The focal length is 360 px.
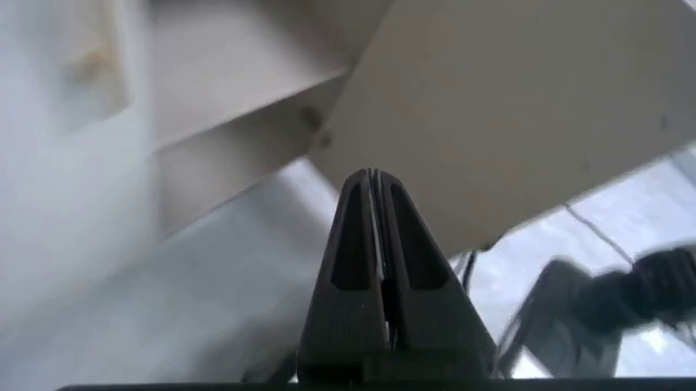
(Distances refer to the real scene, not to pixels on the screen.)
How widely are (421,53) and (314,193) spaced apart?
51.8cm

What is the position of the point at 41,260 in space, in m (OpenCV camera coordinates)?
(-0.347, 0.069, 0.400)

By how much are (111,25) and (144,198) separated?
284 mm

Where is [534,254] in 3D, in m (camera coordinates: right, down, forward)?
(0.677, 0.199, 1.277)

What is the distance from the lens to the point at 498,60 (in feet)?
1.656

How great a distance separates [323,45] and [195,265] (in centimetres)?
53.1

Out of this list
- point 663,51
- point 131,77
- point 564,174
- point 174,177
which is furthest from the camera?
point 174,177

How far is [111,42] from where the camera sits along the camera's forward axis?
0.229 metres

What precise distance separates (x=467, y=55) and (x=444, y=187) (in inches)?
10.16

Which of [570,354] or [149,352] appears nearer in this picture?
[570,354]

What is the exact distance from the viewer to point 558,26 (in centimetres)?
44.4

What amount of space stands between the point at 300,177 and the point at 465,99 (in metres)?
0.537

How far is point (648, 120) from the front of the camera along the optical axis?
1.491 ft

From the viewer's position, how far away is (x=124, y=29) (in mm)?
232

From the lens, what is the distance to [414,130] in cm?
65.5

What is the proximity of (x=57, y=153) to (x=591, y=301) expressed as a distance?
2.150ft

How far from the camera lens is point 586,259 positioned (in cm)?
143.3

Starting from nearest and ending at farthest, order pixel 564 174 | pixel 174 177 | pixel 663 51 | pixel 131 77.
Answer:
1. pixel 131 77
2. pixel 663 51
3. pixel 564 174
4. pixel 174 177

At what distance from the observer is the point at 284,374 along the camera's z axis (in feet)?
2.447

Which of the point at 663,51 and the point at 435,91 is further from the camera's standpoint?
the point at 435,91

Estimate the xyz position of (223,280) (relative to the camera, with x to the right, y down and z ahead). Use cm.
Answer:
(-27.4, 18.0, 78.5)

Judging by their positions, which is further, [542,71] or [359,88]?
[359,88]

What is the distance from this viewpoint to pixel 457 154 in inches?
25.17
